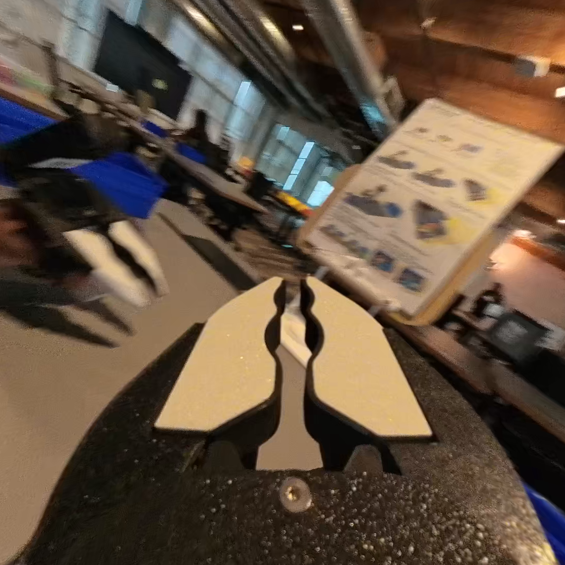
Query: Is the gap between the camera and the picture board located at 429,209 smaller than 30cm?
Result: No.
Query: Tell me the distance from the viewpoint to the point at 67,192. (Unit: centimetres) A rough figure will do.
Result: 29cm.
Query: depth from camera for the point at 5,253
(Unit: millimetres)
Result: 269mm.
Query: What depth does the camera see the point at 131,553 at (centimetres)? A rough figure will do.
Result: 4cm.
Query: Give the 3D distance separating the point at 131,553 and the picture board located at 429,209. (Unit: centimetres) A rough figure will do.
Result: 62cm.
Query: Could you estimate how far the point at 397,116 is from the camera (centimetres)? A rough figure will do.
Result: 501cm.
